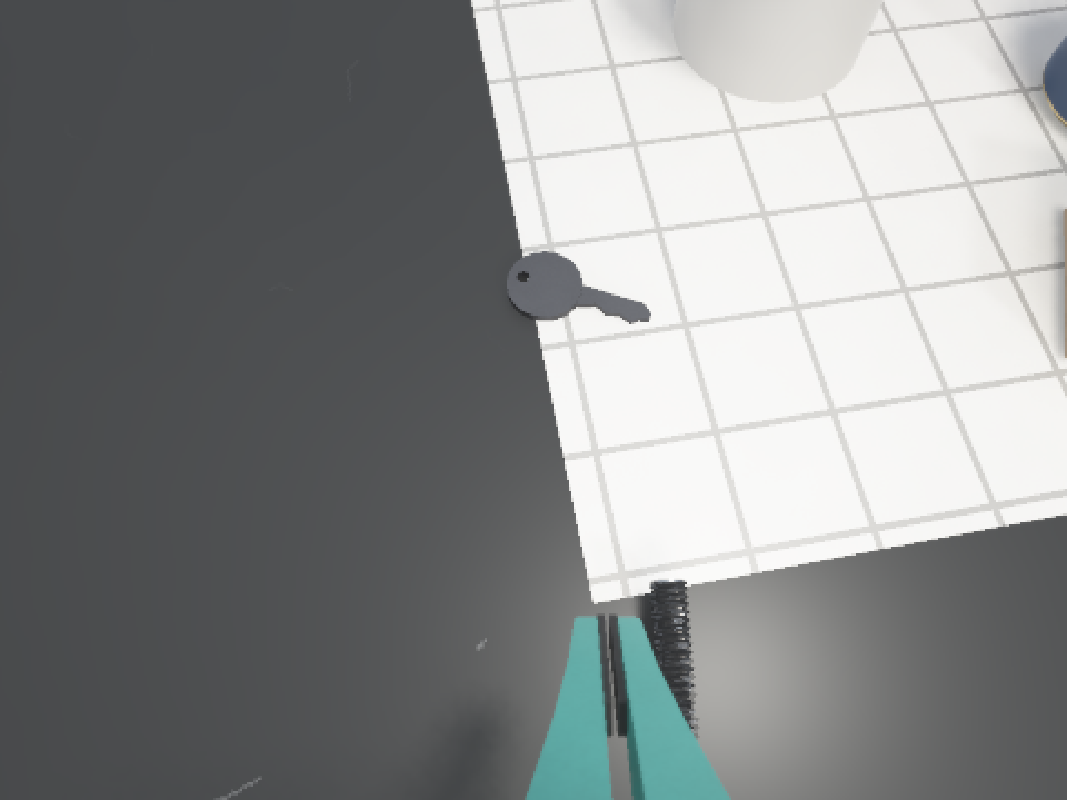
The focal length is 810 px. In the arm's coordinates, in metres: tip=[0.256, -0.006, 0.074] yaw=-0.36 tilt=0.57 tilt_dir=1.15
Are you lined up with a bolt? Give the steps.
Bolt: pixel (674, 641)
Where the gripper would land: (579, 680)
Error right in the picture ~ 0.023 m
Error up in the picture ~ 0.008 m
Picture right, in the arm's axes = (cos(yaw), sin(yaw)) = (cos(-0.36), sin(-0.36)) = (0.936, -0.352)
Picture up, in the arm's axes = (-sin(yaw), cos(yaw)) = (0.352, 0.936)
Move = error right * picture right + error up * picture up = 0.023 * (0.936, -0.352) + 0.008 * (0.352, 0.936) = (0.024, -0.001) m
New position = tip + move = (0.256, -0.006) + (0.024, -0.001) = (0.280, -0.007) m
Length of the move = sqrt(0.024**2 + (-0.001)**2) = 0.024 m
Lined up (within 0.02 m)? 0.024 >= 0.02, so no
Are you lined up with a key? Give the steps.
Key: pixel (563, 292)
Where the gripper would land: (579, 680)
Error right in the picture ~ -0.004 m
Error up in the picture ~ 0.114 m
Picture right, in the arm's axes = (cos(yaw), sin(yaw)) = (cos(-0.36), sin(-0.36)) = (0.936, -0.352)
Picture up, in the arm's axes = (-sin(yaw), cos(yaw)) = (0.352, 0.936)
Move = error right * picture right + error up * picture up = -0.004 * (0.936, -0.352) + 0.114 * (0.352, 0.936) = (0.036, 0.108) m
New position = tip + move = (0.256, -0.006) + (0.036, 0.108) = (0.292, 0.102) m
Length of the move = sqrt(0.036**2 + 0.108**2) = 0.114 m
Lined up (within 0.02 m)? 0.114 >= 0.02, so no
